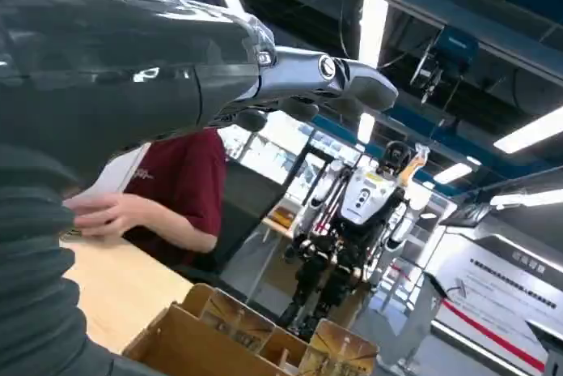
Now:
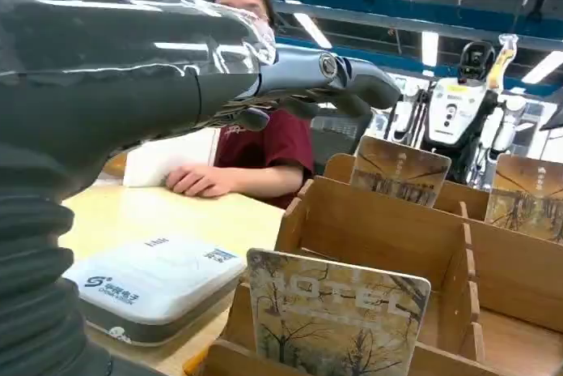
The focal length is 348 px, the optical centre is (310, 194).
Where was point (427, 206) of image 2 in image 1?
[256, 348]
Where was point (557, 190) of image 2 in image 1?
[355, 353]
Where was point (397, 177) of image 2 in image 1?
[238, 321]
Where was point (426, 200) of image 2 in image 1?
[256, 344]
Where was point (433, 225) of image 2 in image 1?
[257, 365]
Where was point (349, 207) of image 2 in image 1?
[196, 335]
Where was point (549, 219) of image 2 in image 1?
[344, 374]
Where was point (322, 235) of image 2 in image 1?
[169, 352]
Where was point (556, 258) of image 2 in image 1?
out of view
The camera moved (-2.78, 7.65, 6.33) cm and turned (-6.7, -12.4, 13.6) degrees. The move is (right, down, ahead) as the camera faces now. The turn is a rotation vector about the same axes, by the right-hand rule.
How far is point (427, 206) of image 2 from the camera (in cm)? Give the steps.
Same point in image 1: (256, 348)
Lens distortion: small
Corrected for the turn = (256, 348) rotated by (6.7, 12.4, -13.6) degrees = (363, 301)
Shift in y = 301 - 206 = 95 px
Pixels from centre = 301 - 194 = 107 px
Depth = (focal length × move down - pixels from centre × move ahead) / shift = (348 × 7.65 - 107 × 6.33) / 95 = (2662.2 - 677.31) / 95 = 1984.89 / 95 = 20.9 cm
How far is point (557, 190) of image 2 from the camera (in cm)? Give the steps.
Same point in image 1: (355, 353)
Lens distortion: small
Corrected for the turn = (355, 353) rotated by (6.7, 12.4, -13.6) degrees = (464, 291)
Shift in y = 291 - 190 = 101 px
Pixels from centre = 291 - 194 = 97 px
Depth = (focal length × move down - pixels from centre × move ahead) / shift = (348 × 7.65 - 97 × 6.33) / 101 = (2662.2 - 614.01) / 101 = 2048.19 / 101 = 20.3 cm
